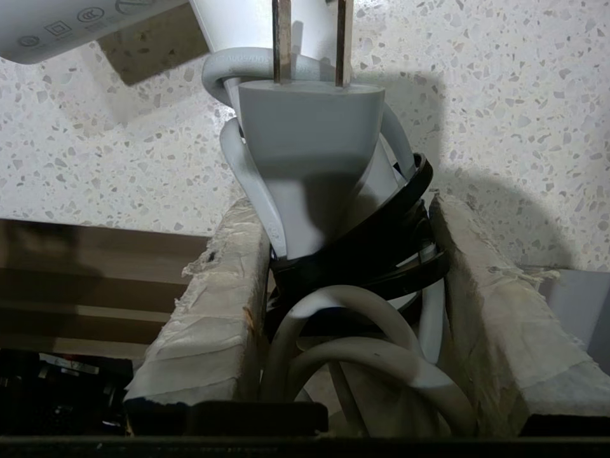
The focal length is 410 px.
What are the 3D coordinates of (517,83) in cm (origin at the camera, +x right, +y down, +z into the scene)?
(9.8, -6.7, 18.5)

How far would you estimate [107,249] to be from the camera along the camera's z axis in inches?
31.77

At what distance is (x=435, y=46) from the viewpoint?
17.6 centimetres

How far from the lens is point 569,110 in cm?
18.8

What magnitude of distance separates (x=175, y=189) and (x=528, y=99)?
0.171 meters

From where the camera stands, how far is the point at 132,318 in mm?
740

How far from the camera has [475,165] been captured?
7.49 inches

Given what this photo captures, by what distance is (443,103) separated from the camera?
7.15 inches

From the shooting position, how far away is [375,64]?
17.5 cm

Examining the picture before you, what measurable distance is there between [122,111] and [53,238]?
2.426ft

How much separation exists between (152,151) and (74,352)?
1.989 feet

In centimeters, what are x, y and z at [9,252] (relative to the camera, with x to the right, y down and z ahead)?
(-56.9, 4.6, 80.3)

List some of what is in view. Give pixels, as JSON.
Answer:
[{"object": "grey plug", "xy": [311, 146]}]

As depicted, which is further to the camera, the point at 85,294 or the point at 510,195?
the point at 85,294

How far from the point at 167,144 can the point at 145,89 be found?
26mm

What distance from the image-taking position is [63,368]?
3.033ft

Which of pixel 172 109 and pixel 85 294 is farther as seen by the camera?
pixel 85 294
